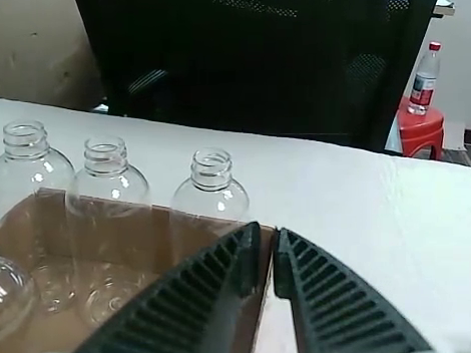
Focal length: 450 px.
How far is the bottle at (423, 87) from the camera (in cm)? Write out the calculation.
Physical span ≈ 21.9 cm
Edges: (416, 113), (435, 43)
Span in pixels = √((435 - 416)² + (113 - 43)²) = 73 px
Depth = focal length × physical span / span in pixels = 450 × 21.9 / 73 = 135.0 cm
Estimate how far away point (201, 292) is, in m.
0.109
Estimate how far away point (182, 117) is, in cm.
69.7
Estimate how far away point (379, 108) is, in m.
0.644
